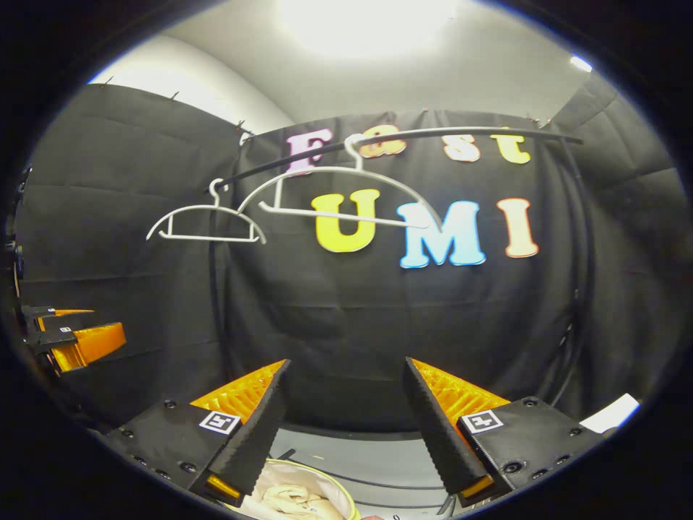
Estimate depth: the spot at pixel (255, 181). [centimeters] 114.9
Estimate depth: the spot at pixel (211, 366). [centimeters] 90.8
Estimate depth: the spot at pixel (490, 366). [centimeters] 77.4
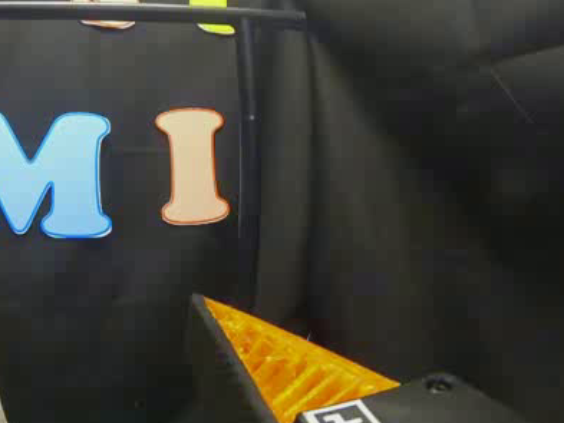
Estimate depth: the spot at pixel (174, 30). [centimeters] 101.4
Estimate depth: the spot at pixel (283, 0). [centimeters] 120.8
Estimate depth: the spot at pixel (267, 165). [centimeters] 110.6
